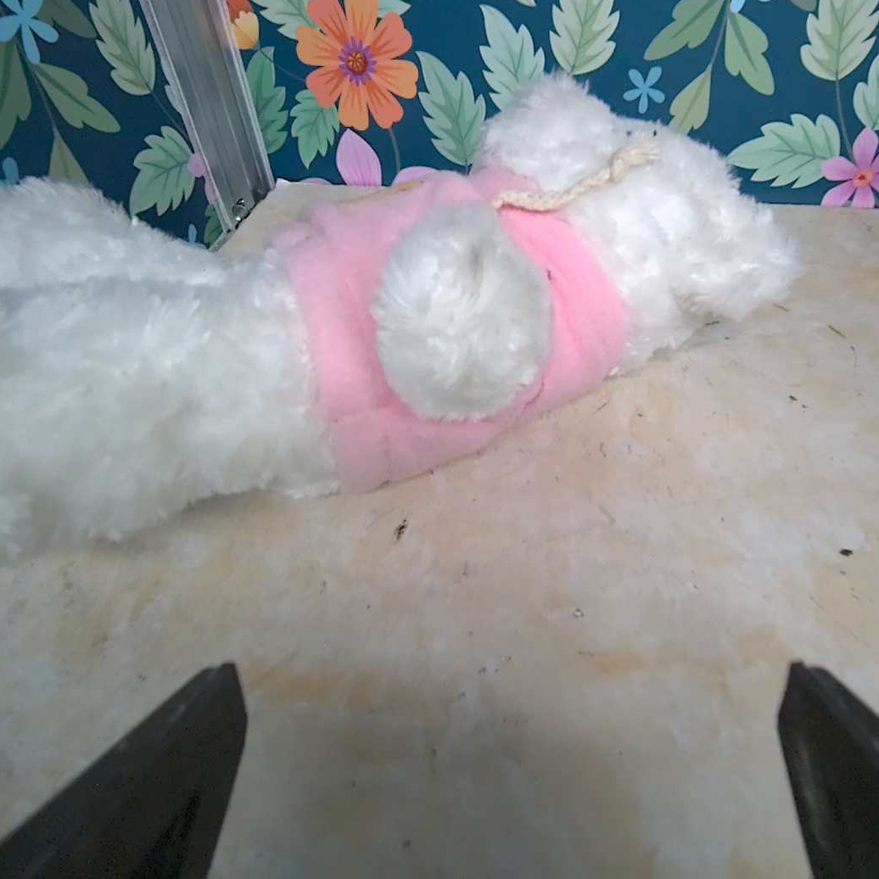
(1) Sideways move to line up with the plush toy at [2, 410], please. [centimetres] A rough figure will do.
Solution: Maybe 11 centimetres left.
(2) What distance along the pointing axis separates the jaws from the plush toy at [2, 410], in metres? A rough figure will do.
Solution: Approx. 0.05 metres.
